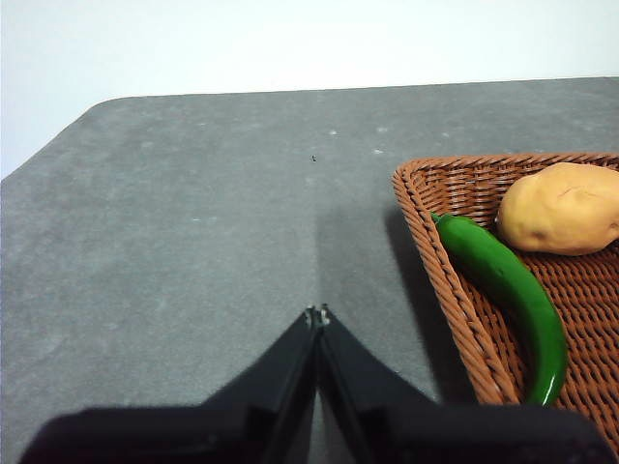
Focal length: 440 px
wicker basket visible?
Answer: yes
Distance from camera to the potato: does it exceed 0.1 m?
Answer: yes
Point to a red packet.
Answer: I can't find the red packet in this picture.
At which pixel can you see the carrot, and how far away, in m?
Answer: There isn't a carrot in this view.
